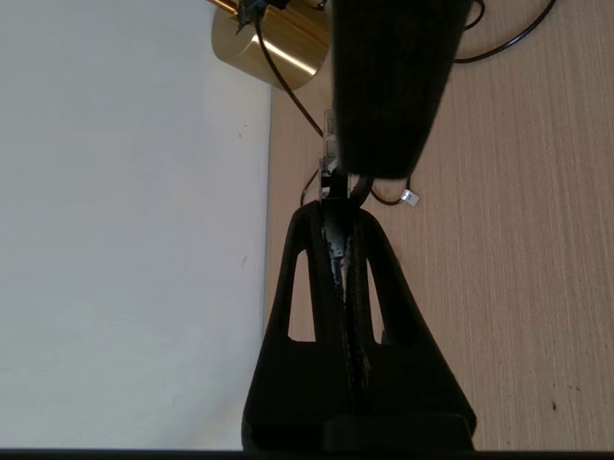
Question: Between pixel 565,335 and pixel 442,142, which is nearer the lens?
Answer: pixel 565,335

Question: Where along the depth axis is pixel 582,285, counting from the camera? Give it in mm. No need to be exact. Don't use digits.
Answer: three hundred millimetres

Question: Hey, which is nearer the camera, pixel 325,324 or pixel 465,65?
Answer: pixel 325,324

